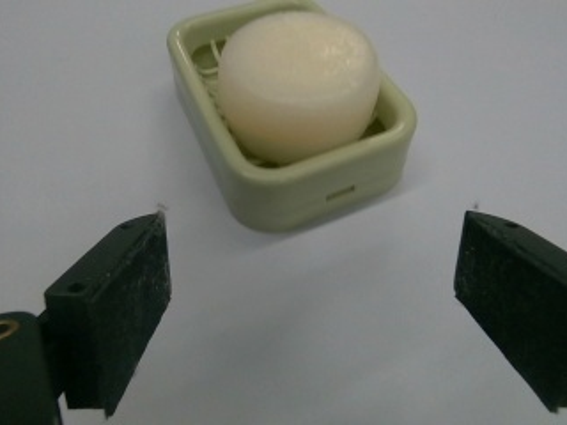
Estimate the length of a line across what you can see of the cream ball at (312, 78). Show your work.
Physical span ≈ 6.6 cm
Endpoints: (220, 109), (376, 57)
Apparent span = √((376 - 220)² + (109 - 57)²) = 164 px
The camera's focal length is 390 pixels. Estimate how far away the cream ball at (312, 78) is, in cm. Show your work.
Distance from the camera = focal length · physical span / apparent span = 390 · 6.6 / 164 = 15.7 cm
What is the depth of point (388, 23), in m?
0.253
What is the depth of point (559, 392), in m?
0.068
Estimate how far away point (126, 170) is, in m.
0.187
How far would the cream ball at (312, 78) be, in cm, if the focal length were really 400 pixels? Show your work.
Distance from the camera = focal length · physical span / apparent span = 400 · 6.6 / 164 = 16.1 cm
